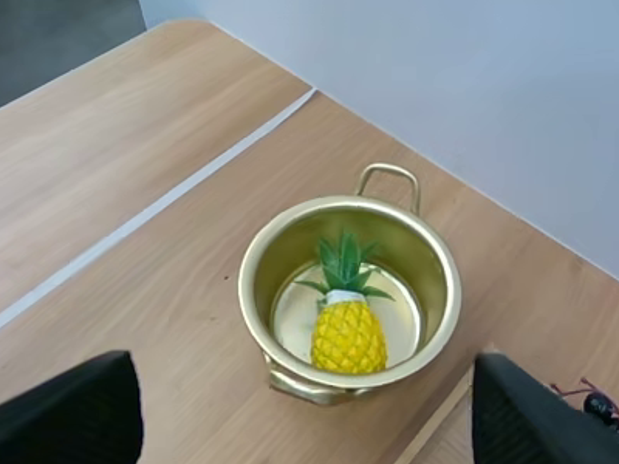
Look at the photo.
> width of the golden metal pot at (412, 259)? (Unit: m) Roughly is fine. Return JSON.
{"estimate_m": 0.16}
> The pineapple at (347, 339) or the golden metal pot at (412, 259): which one is farther away from the camera? Return JSON.
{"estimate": "golden metal pot"}
